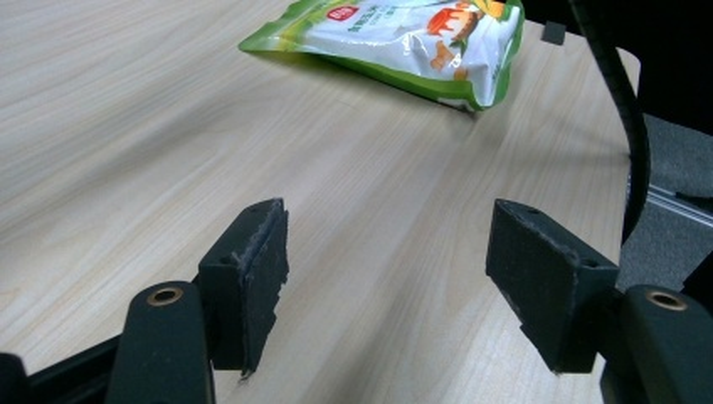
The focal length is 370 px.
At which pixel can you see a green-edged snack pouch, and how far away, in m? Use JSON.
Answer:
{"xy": [396, 37], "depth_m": 0.268}

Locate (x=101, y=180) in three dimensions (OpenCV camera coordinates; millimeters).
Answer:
(-143, -12, 203)

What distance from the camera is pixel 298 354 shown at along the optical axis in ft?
0.501

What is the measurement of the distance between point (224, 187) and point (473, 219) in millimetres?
142

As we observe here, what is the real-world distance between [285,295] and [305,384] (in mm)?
40

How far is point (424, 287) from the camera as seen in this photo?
17.7cm

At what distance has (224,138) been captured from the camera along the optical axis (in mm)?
232

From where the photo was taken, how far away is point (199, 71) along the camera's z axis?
27.7 cm

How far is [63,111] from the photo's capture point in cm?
23.6

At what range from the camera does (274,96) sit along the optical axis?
264 millimetres

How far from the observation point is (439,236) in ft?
0.648

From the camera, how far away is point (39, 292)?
0.526ft

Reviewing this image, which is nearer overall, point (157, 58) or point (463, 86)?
point (463, 86)

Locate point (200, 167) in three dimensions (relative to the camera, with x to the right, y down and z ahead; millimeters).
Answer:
(-92, -21, 215)

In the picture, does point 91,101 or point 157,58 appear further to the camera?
point 157,58

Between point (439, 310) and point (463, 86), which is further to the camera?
point (463, 86)

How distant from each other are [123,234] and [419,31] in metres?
0.232

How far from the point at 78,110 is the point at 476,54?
0.887ft
